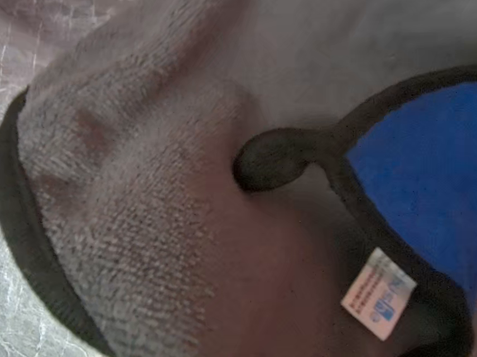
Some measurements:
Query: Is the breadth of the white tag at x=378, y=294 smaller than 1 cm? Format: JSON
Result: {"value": false}
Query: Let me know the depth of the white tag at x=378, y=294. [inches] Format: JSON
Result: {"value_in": 6.8}
